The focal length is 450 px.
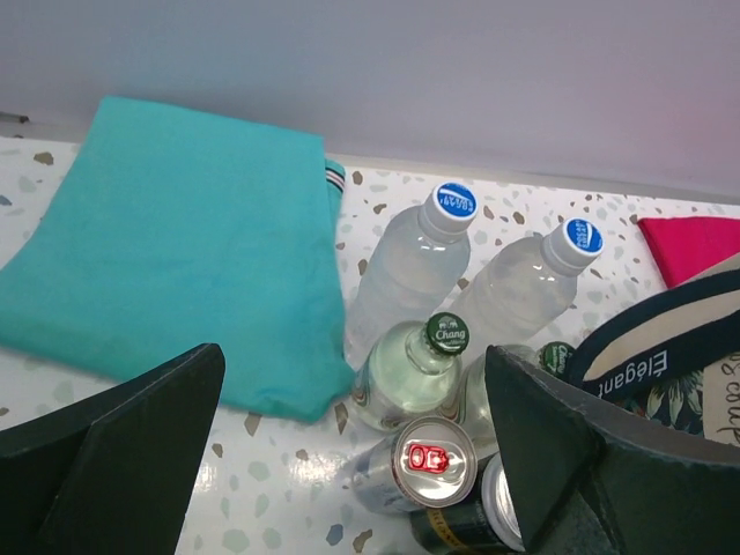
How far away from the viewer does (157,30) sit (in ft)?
1.289

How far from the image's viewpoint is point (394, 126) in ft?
1.692

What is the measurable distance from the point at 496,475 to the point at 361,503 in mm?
152

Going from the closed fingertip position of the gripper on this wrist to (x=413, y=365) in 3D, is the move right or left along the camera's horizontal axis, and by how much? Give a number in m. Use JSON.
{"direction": "right", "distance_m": 0.031}

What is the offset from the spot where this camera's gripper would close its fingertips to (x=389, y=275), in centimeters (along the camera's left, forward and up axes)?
(-1.6, 15.7, 2.8)

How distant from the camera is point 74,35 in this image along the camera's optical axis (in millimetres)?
390

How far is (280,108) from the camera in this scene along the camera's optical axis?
18.87 inches

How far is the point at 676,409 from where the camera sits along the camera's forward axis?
0.323 meters

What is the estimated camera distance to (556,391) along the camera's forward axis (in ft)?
0.334

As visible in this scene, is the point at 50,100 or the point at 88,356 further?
the point at 50,100

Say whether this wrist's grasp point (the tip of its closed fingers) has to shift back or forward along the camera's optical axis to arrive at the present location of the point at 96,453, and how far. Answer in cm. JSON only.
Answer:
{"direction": "back", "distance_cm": 6.7}

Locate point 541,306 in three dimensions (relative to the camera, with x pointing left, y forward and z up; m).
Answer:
(-0.112, 0.308, -0.018)

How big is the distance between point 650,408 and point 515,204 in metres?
0.291

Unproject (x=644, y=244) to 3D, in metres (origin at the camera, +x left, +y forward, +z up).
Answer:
(-0.349, 0.584, 0.048)

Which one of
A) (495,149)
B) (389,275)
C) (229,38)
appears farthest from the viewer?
(495,149)

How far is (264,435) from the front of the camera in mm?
373

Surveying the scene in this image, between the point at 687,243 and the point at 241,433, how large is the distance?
1.932 feet

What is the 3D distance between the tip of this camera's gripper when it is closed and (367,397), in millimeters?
201

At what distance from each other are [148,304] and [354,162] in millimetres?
281

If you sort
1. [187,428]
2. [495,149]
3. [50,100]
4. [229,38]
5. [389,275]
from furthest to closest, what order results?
[495,149]
[50,100]
[229,38]
[389,275]
[187,428]

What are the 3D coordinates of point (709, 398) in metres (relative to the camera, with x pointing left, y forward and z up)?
(-0.218, 0.292, -0.077)

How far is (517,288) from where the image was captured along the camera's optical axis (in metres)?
0.305

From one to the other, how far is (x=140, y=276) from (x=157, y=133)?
0.155 meters

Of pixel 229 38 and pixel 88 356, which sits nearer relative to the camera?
pixel 88 356

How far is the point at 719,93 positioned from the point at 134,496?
2.157 ft

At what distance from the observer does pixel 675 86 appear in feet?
1.619
